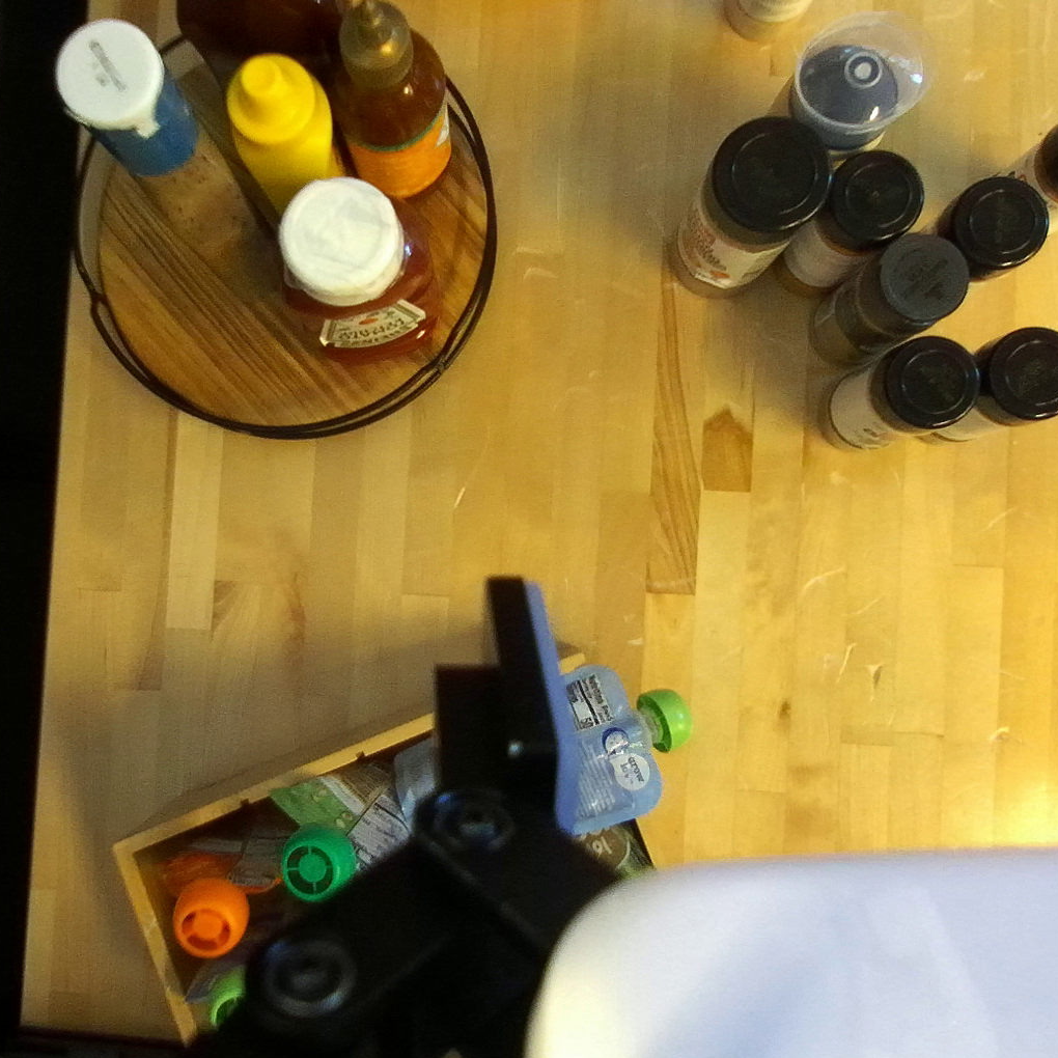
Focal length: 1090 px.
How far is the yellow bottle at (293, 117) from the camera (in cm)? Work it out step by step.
Actual size ≈ 4.7 cm
Edge pixels: (237, 150), (327, 98)
Size in the image = √((327 - 237)² + (150 - 98)²) = 104 px
Depth = focal length · actual size / size in the image = 1090 · 4.7 / 104 = 49.3 cm
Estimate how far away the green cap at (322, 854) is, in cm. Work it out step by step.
Actual size ≈ 3.4 cm
Edge pixels: (288, 889), (344, 834)
Size in the image = √((344 - 288)² + (889 - 834)²) = 78 px
Depth = focal length · actual size / size in the image = 1090 · 3.4 / 78 = 47.5 cm
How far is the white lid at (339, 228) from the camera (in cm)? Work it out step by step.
Actual size ≈ 5.4 cm
Edge pixels: (332, 179), (350, 304)
Size in the image = √((350 - 332)² + (304 - 179)²) = 126 px
Depth = focal length · actual size / size in the image = 1090 · 5.4 / 126 = 46.7 cm
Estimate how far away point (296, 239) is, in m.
0.474
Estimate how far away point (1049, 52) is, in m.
0.618
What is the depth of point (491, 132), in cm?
64.5
